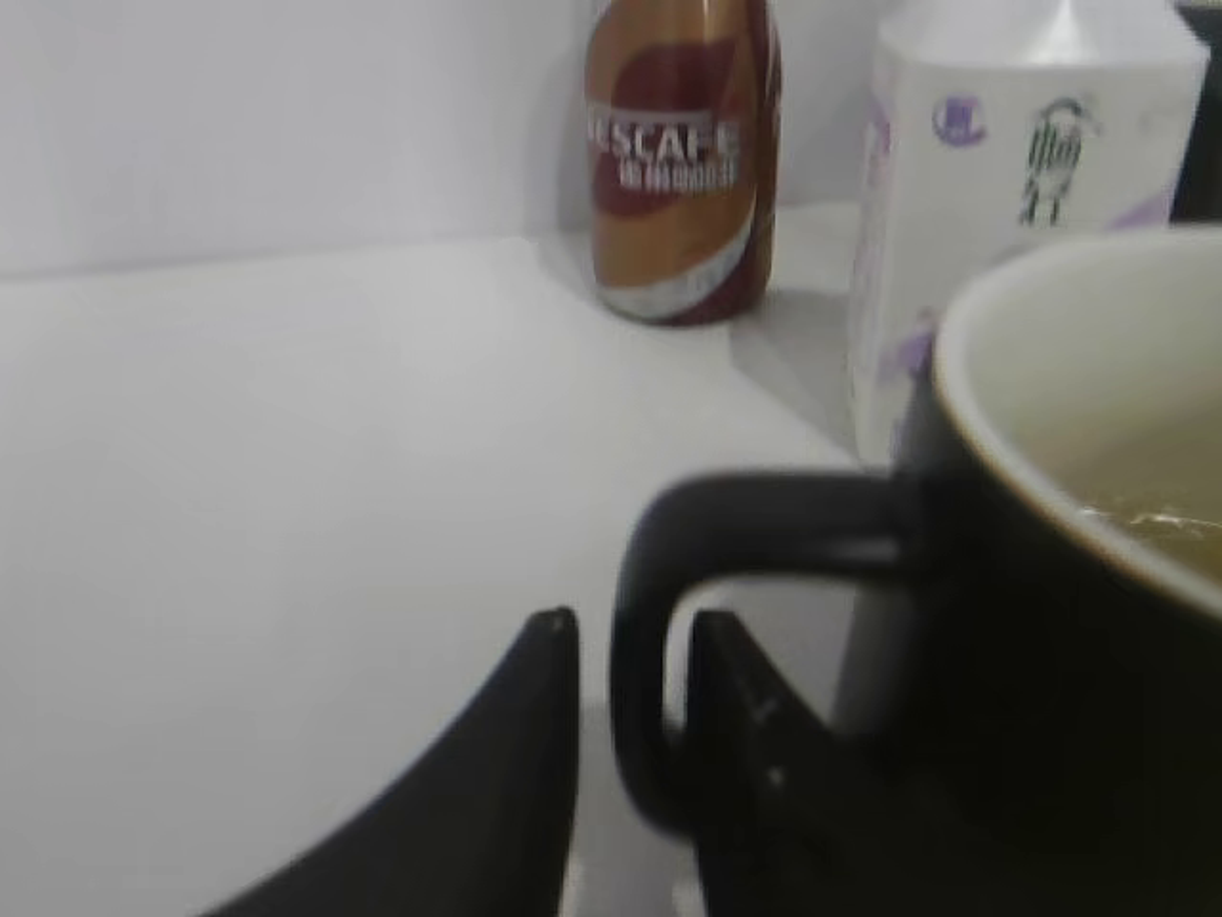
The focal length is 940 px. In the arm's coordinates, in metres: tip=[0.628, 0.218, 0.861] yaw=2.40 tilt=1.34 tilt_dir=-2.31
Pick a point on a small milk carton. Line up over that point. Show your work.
Small milk carton: at (1033, 119)
Spot straight below the gripper: (627, 849)
Gap right in the image ≈ 0.075 m
Gap up in the image ≈ 0.097 m
Image right, in the arm's axes = (cos(yaw), sin(yaw)) = (cos(2.40), sin(2.40)) = (-0.737, 0.675)
Image up, in the arm's axes = (-sin(yaw), cos(yaw)) = (-0.675, -0.737)
Move = gap right × image right + gap up × image up = 0.075 × (-0.737, 0.675) + 0.097 × (-0.675, -0.737) = (-0.121, -0.021) m
Target = tip + move = (0.628, 0.218) + (-0.121, -0.021) = (0.507, 0.197) m
Distance to move = √((-0.121)² + (-0.021)²) = 0.123 m
Lined up to begin with (within 0.02 m)? 0.123 ≥ 0.02, so no
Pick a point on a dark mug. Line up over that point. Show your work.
Dark mug: at (1045, 711)
Spot straight below the gripper: (627, 849)
Gap right in the image ≈ 0.036 m
Gap up in the image ≈ -0.026 m (as if seen from straight overhead; perspective puts the point's pixel above the landing spot)
Image right, in the arm's axes = (cos(yaw), sin(yaw)) = (cos(2.40), sin(2.40)) = (-0.737, 0.675)
Image up, in the arm's axes = (-sin(yaw), cos(yaw)) = (-0.675, -0.737)
Move = gap right × image right + gap up × image up = 0.036 × (-0.737, 0.675) + (-0.026) × (-0.675, -0.737) = (-0.009, 0.043) m
Target = tip + move = (0.628, 0.218) + (-0.009, 0.043) = (0.619, 0.261) m
Distance to move = √((-0.009)² + 0.043²) = 0.044 m
Lined up to begin with (within 0.02 m)? 0.044 ≥ 0.02, so no
